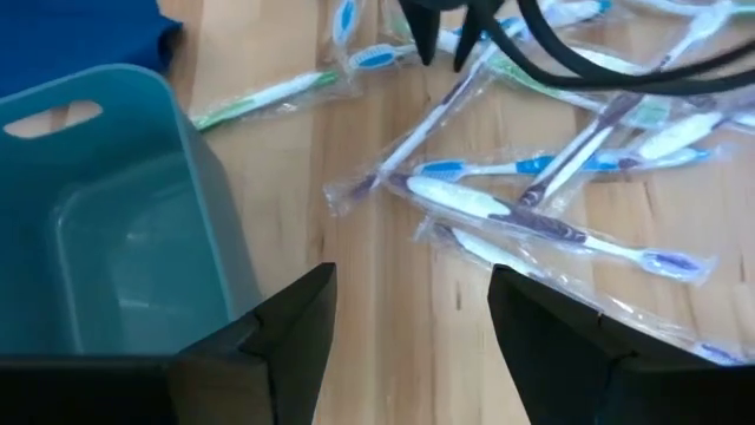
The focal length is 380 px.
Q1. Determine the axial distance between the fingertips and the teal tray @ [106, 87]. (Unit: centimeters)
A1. 10.8 cm

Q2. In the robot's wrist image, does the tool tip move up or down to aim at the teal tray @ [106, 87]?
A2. up

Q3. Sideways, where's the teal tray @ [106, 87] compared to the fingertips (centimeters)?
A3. 14.9 cm to the left

